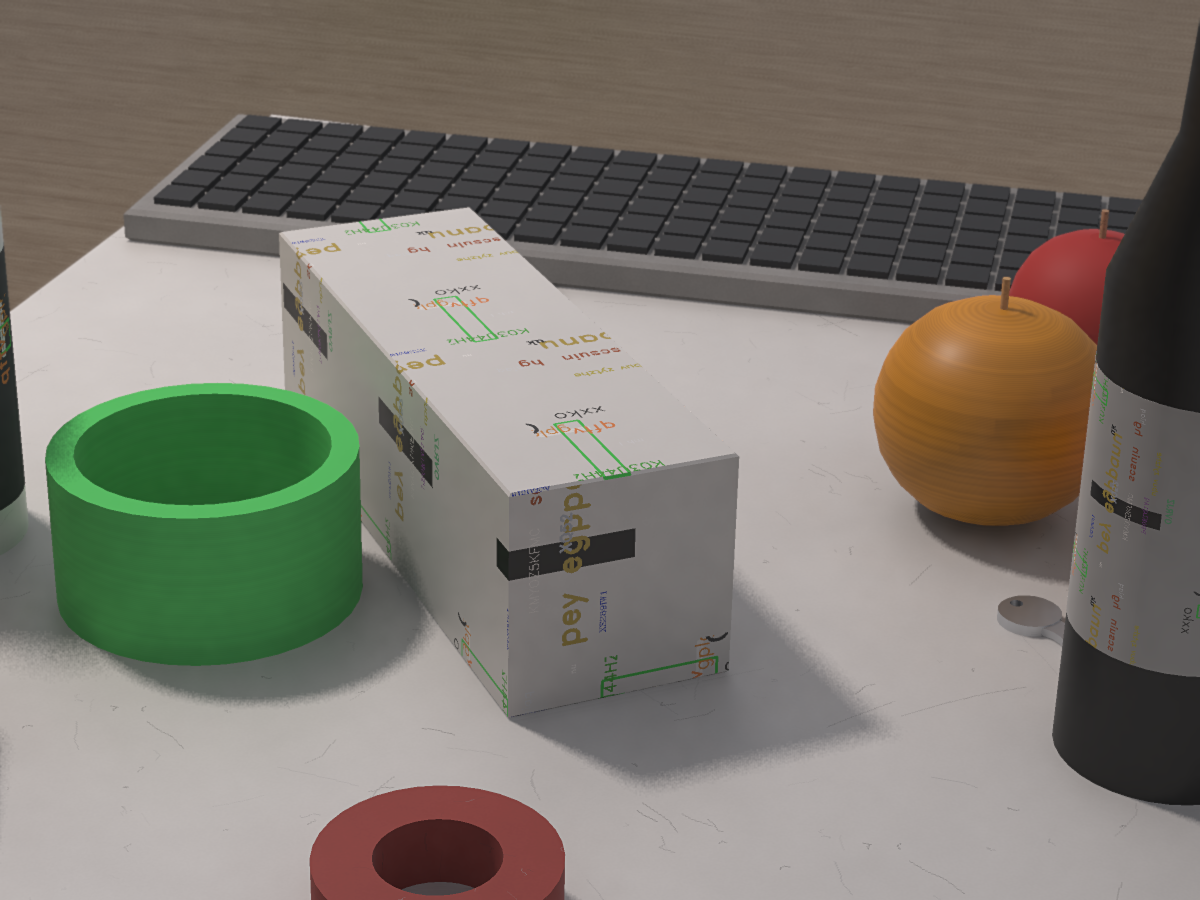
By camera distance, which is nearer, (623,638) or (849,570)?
(623,638)

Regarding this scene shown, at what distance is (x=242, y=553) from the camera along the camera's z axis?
714 mm

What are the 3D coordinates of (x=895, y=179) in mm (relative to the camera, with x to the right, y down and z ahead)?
(125, -114, 1064)

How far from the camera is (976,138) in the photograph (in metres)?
3.094

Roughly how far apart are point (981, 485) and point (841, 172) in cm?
31.6

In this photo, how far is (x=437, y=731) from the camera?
698 mm

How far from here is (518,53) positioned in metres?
3.374

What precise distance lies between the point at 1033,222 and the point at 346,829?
0.501 meters

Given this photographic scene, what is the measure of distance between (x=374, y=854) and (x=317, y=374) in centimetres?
25.0

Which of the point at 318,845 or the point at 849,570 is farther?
the point at 849,570

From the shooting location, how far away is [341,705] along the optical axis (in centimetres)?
70.9

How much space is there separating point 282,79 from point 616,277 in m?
2.341

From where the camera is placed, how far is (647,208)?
3.366 ft

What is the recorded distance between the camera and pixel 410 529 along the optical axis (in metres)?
0.761

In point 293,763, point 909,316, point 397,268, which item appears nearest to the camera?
point 293,763

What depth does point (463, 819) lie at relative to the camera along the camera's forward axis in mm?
626

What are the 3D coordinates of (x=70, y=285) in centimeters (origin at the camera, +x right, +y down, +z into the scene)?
(-20.7, -6.4, 98.4)
